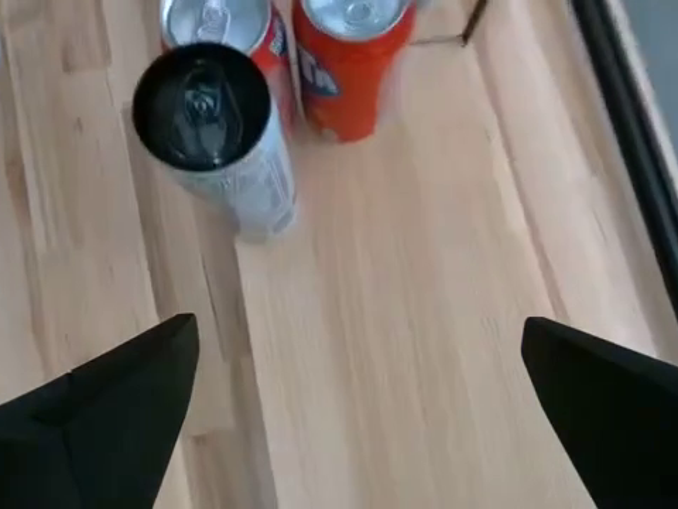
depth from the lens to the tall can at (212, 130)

0.180 metres

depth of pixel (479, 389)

0.319 metres

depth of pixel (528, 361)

0.106 metres

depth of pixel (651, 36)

1.352 metres

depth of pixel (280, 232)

0.329 metres

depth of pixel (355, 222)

0.334 metres

